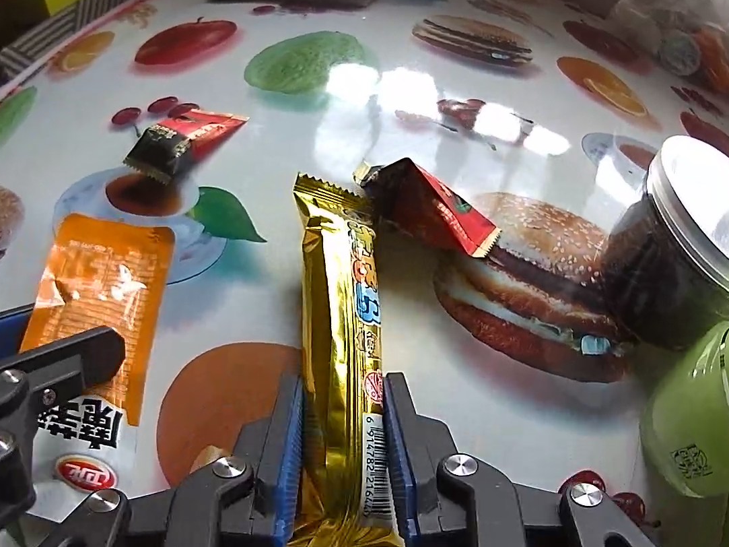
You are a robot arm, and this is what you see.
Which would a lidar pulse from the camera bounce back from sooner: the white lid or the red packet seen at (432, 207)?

The white lid

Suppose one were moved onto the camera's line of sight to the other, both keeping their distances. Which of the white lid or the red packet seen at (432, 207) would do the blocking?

The white lid

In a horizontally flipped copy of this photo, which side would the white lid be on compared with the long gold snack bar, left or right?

Left

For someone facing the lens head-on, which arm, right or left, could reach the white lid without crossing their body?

Left

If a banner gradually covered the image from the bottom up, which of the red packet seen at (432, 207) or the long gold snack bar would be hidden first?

The long gold snack bar

